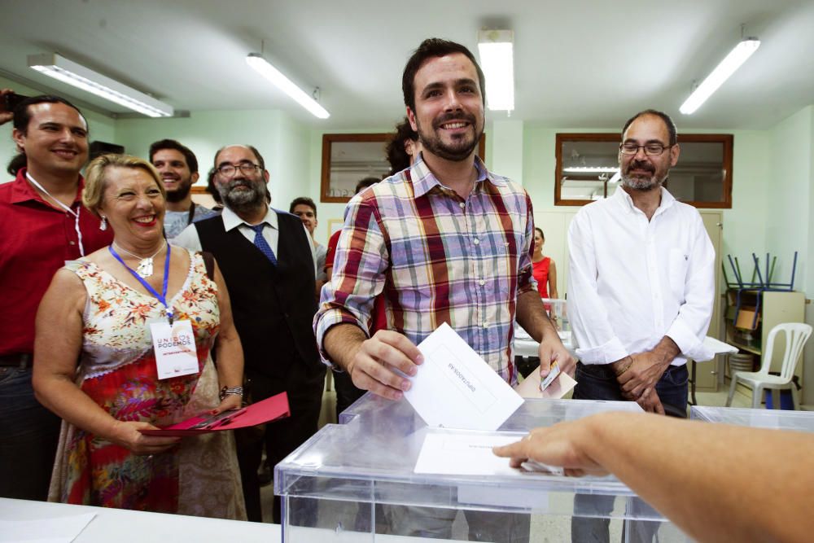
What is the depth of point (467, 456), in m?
0.607
